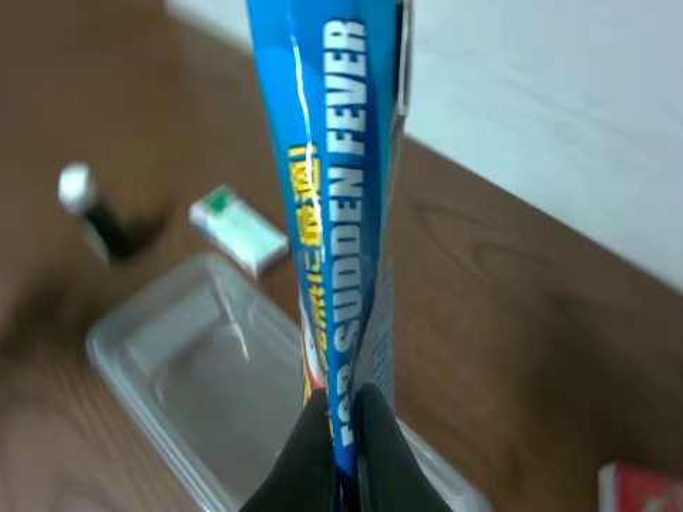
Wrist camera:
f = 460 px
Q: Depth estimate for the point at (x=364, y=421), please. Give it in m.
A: approximately 0.075 m
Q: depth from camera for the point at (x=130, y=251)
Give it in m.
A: approximately 0.553 m
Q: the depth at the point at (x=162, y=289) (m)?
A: approximately 0.525 m
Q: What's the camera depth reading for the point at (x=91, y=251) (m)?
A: approximately 0.562 m
